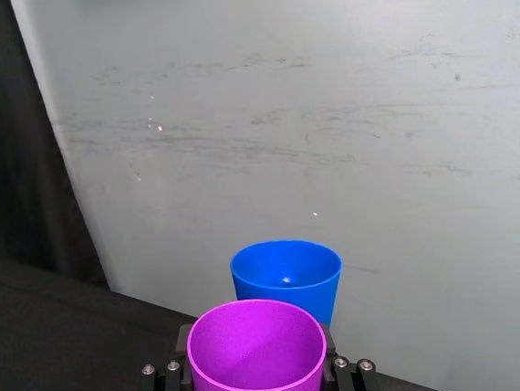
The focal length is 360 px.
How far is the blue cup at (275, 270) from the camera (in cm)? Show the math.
Physical size ≈ 5.9 cm
Opposite edges: (233, 257), (336, 289)
Apparent size = √((336 − 233)² + (289 − 257)²) = 108 px
Depth = focal length × physical size ÷ apparent size = 360 × 5.9 ÷ 108 = 19.7 cm
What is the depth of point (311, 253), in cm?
21.8
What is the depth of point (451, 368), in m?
0.596
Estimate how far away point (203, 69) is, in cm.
62.0
